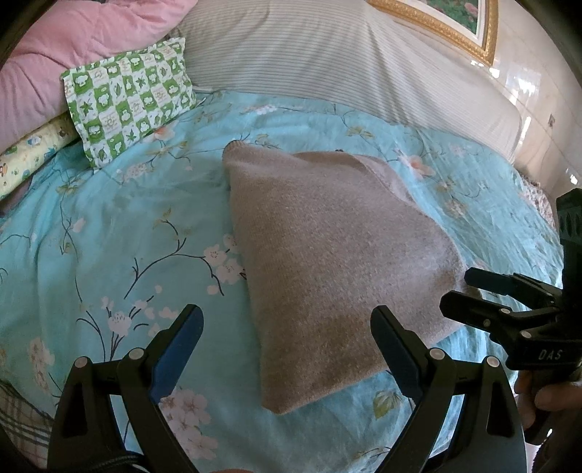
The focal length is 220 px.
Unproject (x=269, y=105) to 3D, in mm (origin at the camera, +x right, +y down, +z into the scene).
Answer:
(-41, -336, 467)

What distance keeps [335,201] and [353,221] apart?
1.02 inches

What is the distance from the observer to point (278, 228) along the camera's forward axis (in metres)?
0.169

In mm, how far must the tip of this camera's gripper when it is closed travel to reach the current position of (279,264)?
31

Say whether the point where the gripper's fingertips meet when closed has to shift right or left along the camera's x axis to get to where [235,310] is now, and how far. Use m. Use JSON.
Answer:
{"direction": "left", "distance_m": 0.043}

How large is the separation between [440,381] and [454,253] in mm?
192

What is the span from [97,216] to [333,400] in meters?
0.342

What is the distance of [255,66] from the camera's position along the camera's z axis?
0.452m

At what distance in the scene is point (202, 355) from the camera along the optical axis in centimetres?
15.1

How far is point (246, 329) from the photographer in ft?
0.561

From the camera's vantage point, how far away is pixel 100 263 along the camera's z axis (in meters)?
0.178

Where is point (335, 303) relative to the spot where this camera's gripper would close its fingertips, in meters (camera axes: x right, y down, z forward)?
(0.032, 0.003, 0.009)

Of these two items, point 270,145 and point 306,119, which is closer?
point 270,145

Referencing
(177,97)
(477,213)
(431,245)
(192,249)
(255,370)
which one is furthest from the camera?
(177,97)

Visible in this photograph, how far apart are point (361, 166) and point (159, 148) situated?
358 millimetres

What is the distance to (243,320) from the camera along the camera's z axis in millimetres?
176

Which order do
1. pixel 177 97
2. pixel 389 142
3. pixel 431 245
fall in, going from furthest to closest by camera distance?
pixel 389 142, pixel 177 97, pixel 431 245

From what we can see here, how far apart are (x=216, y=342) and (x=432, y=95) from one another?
815 mm

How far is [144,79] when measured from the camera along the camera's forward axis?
295mm

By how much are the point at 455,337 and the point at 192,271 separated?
28.2cm

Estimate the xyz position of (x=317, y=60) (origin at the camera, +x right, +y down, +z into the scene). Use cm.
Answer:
(8.2, -48.5, 44.0)

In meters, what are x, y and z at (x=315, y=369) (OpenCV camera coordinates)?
(0.018, 0.077, 0.123)

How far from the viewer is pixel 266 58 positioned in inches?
17.16

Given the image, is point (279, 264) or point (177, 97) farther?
point (177, 97)

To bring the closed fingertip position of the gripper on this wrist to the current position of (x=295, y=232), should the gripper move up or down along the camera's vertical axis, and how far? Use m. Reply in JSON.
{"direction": "up", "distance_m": 0.043}

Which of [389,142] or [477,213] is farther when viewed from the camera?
[389,142]

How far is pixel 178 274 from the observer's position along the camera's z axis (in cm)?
19.3
